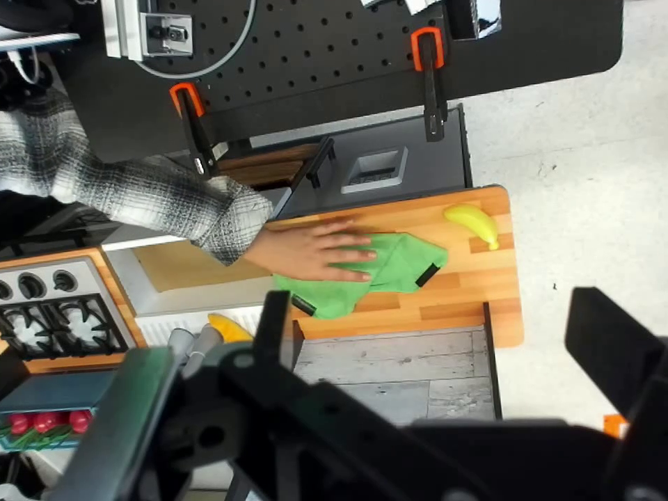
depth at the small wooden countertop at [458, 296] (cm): 82.2
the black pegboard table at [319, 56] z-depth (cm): 53.5
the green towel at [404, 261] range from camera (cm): 80.0
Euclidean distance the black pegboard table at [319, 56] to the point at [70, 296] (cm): 76.8
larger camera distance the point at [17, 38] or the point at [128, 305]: point at [128, 305]
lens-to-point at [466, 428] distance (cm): 9.5
